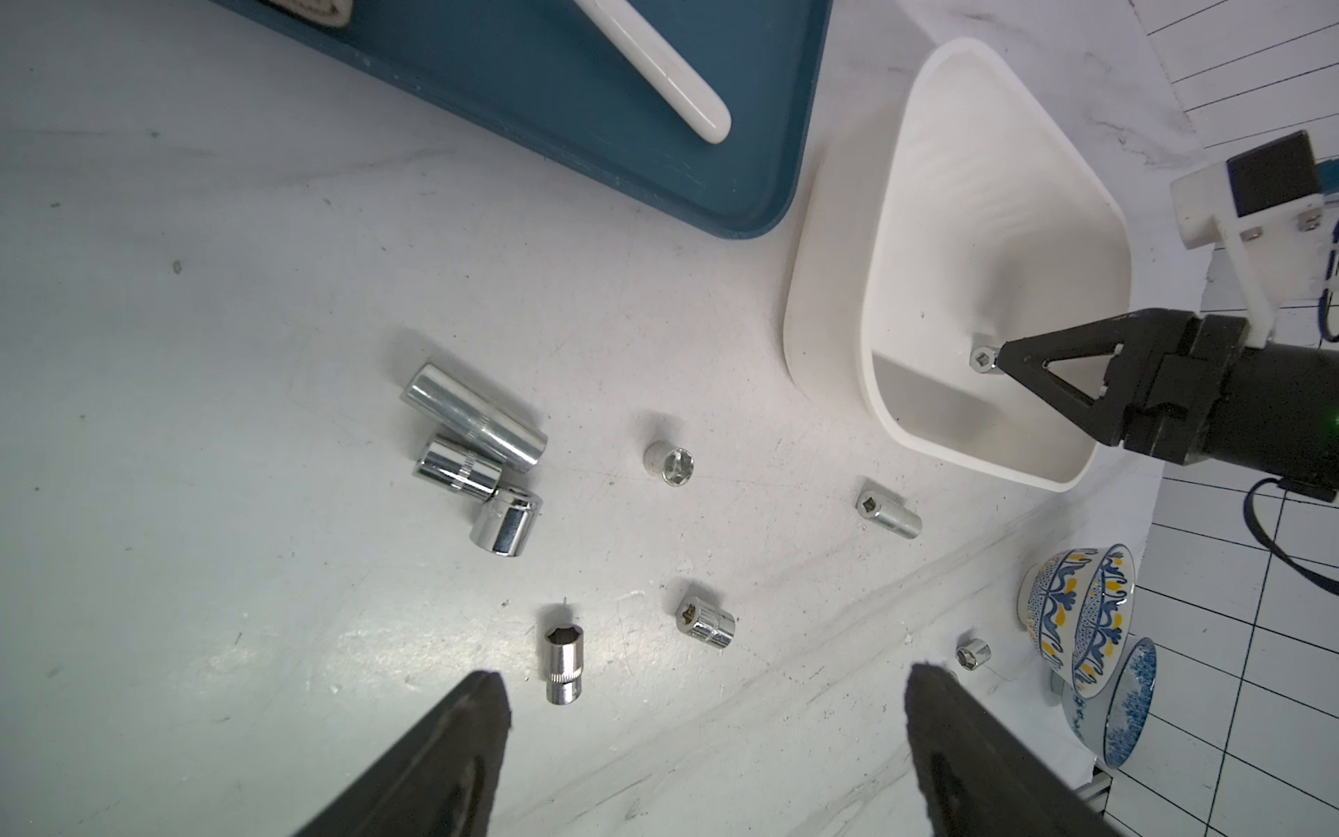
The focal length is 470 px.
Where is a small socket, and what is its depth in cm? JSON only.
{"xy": [699, 617], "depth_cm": 22.2}
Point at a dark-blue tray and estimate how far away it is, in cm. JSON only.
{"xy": [518, 65], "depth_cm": 16.4}
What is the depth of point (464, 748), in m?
0.077
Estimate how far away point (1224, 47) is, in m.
0.426
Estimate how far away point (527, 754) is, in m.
0.203
